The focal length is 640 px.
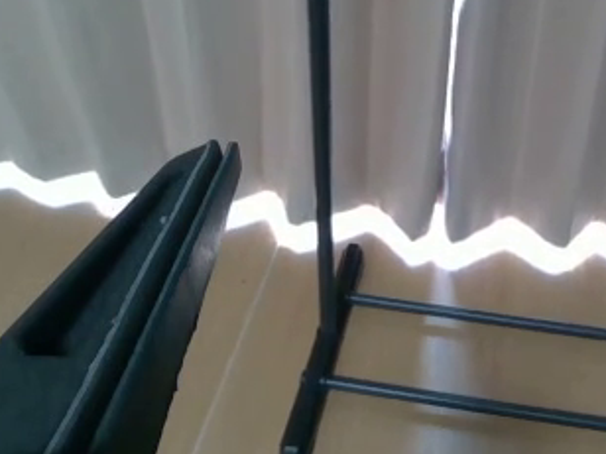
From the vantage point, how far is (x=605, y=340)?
0.97 metres

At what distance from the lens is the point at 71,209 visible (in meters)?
1.30

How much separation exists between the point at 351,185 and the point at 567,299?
0.43 metres

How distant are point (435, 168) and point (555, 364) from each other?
1.231ft

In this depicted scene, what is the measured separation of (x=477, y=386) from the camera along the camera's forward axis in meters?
0.94

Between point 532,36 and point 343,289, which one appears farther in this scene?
point 343,289

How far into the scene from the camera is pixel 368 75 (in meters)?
1.02

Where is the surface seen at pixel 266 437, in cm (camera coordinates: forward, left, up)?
(91.2, 4.6, -28.6)

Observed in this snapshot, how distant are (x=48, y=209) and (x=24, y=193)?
0.08 m

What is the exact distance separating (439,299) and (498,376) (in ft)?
0.56

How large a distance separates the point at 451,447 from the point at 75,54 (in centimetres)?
86.6

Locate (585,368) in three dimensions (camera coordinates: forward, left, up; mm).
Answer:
(942, -434, -222)

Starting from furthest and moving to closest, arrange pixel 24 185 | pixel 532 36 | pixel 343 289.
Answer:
1. pixel 24 185
2. pixel 343 289
3. pixel 532 36

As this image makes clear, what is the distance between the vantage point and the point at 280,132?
3.680ft

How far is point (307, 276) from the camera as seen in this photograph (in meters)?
1.12

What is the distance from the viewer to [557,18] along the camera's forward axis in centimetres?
84.9

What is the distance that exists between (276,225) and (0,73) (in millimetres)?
539

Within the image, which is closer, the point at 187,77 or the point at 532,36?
the point at 532,36

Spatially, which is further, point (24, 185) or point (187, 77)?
point (24, 185)

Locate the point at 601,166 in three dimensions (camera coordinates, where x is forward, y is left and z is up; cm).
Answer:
(98.8, -49.0, 10.0)

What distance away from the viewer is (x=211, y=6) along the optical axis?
1008 mm

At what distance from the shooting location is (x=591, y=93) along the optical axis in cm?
89.9

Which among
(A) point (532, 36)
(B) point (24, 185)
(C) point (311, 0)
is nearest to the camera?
(C) point (311, 0)
